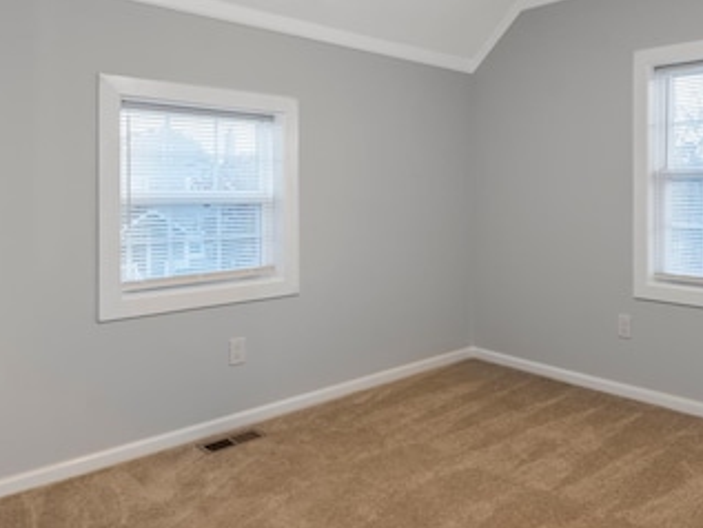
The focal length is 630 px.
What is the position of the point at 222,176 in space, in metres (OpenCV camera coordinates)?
(-0.65, -0.47, 3.45)

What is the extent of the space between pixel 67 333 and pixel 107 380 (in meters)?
0.28

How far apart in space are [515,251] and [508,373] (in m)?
0.81

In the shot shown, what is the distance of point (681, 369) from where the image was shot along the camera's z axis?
3.25m

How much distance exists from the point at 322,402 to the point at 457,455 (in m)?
1.05

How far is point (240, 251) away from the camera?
11.7 feet

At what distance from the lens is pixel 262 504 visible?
8.68 feet

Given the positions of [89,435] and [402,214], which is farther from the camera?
[402,214]

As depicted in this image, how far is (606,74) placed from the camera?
3.47 meters

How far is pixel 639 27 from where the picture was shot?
10.7 ft

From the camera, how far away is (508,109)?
13.5ft

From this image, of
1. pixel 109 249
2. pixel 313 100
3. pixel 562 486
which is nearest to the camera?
pixel 562 486

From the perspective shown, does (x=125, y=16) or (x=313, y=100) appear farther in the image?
(x=313, y=100)

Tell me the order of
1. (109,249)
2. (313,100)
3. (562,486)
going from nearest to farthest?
(562,486) < (109,249) < (313,100)

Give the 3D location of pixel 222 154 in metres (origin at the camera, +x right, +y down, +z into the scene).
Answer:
(-0.65, -0.58, 3.44)

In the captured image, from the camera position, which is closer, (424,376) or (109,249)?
(109,249)

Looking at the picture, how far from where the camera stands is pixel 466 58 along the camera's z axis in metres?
4.26

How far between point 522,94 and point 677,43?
3.60 ft

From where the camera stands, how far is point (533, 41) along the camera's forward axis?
12.8 ft

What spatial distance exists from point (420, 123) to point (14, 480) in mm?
2828

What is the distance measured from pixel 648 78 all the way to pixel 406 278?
1.93 metres

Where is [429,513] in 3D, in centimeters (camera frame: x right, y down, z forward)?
(31, 95, 246)

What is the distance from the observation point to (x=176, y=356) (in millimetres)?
3290
